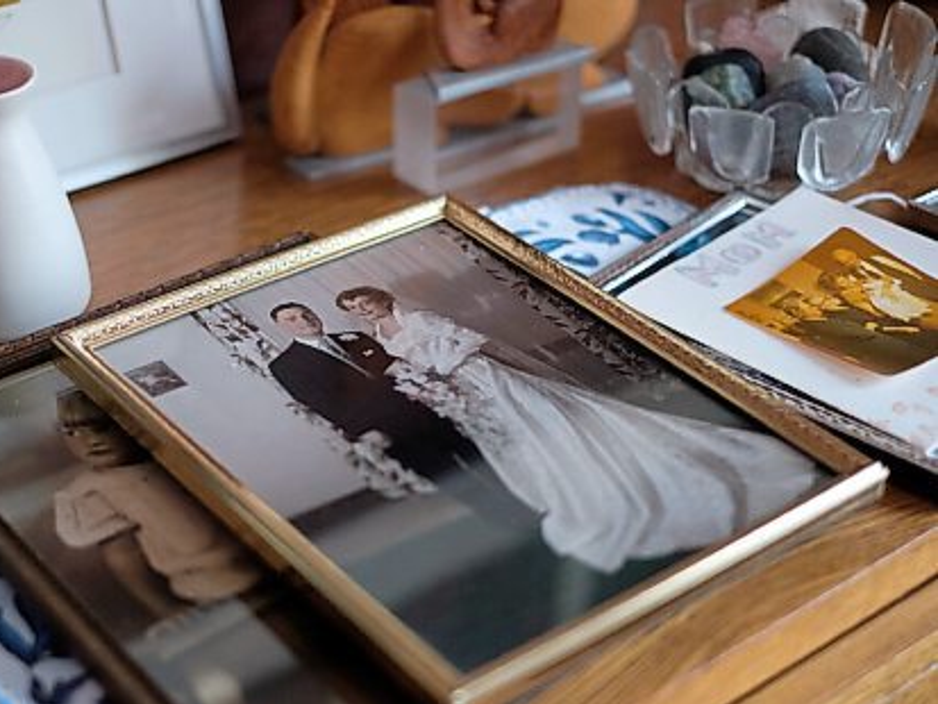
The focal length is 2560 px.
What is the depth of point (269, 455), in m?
0.91
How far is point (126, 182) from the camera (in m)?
1.16
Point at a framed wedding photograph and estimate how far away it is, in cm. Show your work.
Location: (457, 443)
Edge pixels: (55, 341), (873, 498)
Apparent size = √((873 - 55)² + (498 - 341)²) = 833 px
Physical size ≈ 30.0 cm
Distance = focal length · physical size / apparent size = 2560 · 30.0 / 833 = 92.2 cm
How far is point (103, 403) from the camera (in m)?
0.94
